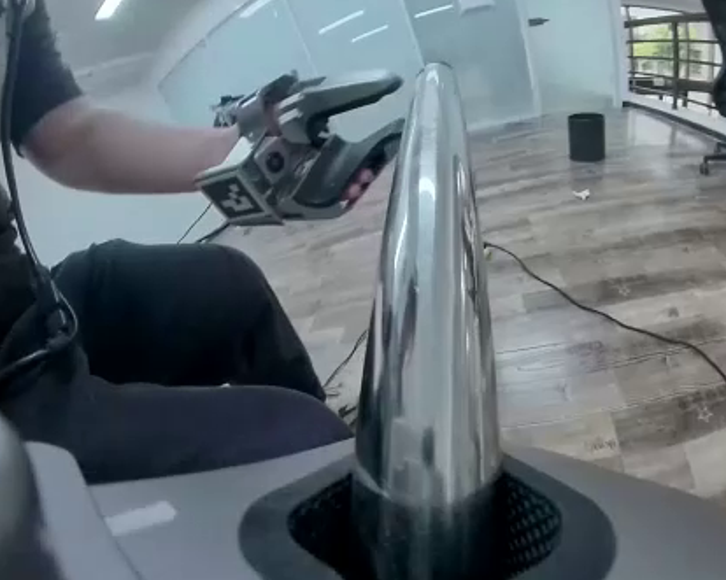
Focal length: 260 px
**Question:** I'm checking: the spot at pixel x=342, y=233 further than 300 cm from the camera?
(A) Yes
(B) No
**Answer:** (B)

**Question:** I'm checking: the spot at pixel x=619, y=123 further than 60 cm from the camera?
(A) Yes
(B) No
**Answer:** (A)

**Question:** I'm checking: the spot at pixel x=651, y=375 further than 20 cm from the camera?
(A) Yes
(B) No
**Answer:** (A)

**Question:** I'm checking: the spot at pixel x=609, y=291 further than 40 cm from the camera?
(A) No
(B) Yes
**Answer:** (B)

**Question:** I'm checking: the spot at pixel x=533, y=107 further than 500 cm from the camera?
(A) Yes
(B) No
**Answer:** (B)

**Question:** The spot at pixel x=251, y=172 vs the spot at pixel x=311, y=353: is the first one farther from the camera?
(A) No
(B) Yes
**Answer:** (A)

